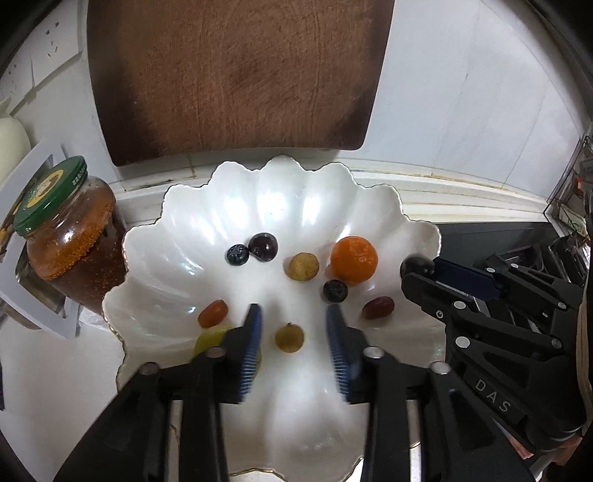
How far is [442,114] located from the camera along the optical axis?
8.34 inches

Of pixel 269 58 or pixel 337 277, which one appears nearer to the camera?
pixel 269 58

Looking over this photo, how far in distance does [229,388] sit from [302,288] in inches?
5.78

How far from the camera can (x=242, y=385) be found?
7.1cm

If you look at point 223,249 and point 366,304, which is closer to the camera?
point 366,304

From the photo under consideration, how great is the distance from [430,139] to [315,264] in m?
0.238

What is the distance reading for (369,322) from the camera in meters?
0.191

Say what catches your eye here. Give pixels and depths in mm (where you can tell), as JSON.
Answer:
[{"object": "green-lidded jar", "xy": [67, 237]}, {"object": "small yellowish fruit", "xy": [289, 336], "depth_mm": 175}, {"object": "scalloped white dish", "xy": [178, 208], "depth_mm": 192}]

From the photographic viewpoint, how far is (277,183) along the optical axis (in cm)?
24.2

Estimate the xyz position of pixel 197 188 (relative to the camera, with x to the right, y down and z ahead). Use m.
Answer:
(-0.096, -0.063, 0.206)

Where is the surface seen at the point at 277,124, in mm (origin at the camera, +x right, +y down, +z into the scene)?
(-15, -116, 183)

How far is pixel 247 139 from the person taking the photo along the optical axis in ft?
0.627

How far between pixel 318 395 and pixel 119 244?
0.201 m

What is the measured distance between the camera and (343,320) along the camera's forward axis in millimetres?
105

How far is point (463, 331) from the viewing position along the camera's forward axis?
82mm

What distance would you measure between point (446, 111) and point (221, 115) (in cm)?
27.6

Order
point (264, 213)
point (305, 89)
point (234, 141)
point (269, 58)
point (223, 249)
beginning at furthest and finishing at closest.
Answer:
1. point (264, 213)
2. point (223, 249)
3. point (234, 141)
4. point (305, 89)
5. point (269, 58)

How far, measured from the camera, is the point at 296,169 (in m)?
0.240
